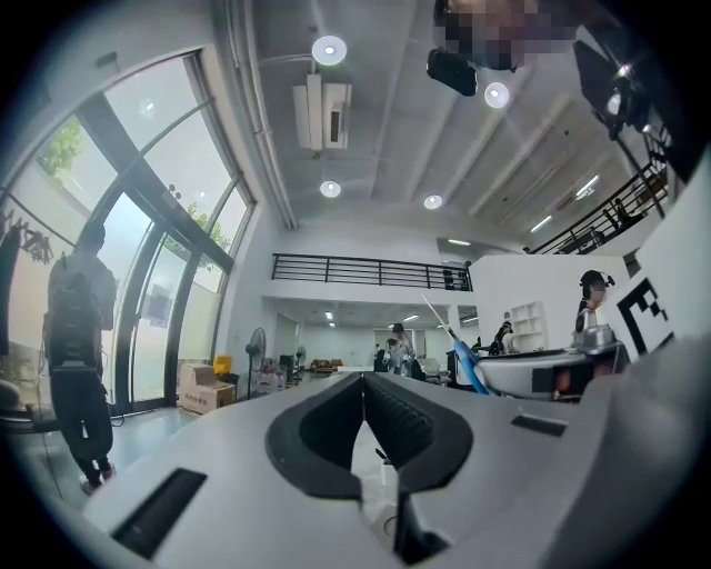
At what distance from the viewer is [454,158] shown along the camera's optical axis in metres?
3.763

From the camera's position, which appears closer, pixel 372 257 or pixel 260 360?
pixel 260 360

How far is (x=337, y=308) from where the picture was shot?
16.178 ft

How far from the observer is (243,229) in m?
3.303

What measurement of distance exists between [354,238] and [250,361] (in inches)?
159.11

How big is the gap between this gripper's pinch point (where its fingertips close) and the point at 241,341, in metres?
3.853

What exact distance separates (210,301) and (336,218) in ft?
13.310

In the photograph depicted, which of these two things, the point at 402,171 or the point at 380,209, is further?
the point at 380,209

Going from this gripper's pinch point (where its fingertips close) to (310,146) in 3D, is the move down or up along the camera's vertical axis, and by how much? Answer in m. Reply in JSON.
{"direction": "up", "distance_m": 3.085}

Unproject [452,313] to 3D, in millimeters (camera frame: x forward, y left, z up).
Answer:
(4187, -2611, -755)

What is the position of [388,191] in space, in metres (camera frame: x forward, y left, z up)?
(5.024, -1.024, 3.115)

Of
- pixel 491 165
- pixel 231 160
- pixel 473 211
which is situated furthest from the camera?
pixel 473 211

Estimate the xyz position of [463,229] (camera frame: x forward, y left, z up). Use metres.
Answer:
(5.448, -3.970, 2.122)

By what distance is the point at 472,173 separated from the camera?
4.106 meters

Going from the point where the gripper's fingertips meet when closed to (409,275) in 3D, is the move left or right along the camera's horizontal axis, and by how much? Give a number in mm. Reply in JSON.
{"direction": "right", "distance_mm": 1474}

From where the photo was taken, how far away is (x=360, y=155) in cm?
381.7

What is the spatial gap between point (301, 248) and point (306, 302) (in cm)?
156.1

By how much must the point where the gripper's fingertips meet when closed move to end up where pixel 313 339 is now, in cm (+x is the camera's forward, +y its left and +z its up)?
(647.0, 177.9, -213.1)

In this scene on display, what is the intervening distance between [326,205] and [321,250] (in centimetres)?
177.1

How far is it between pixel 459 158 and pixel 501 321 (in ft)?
15.434

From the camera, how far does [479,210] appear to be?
5345 millimetres

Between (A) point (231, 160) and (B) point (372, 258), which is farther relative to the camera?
(B) point (372, 258)

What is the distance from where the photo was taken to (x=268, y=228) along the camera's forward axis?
3.957m

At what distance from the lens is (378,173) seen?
4.436 m

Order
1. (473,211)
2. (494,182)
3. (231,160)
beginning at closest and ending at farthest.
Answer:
(231,160) → (494,182) → (473,211)

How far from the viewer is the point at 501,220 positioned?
213.90 inches

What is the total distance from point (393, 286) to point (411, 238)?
1.878 m
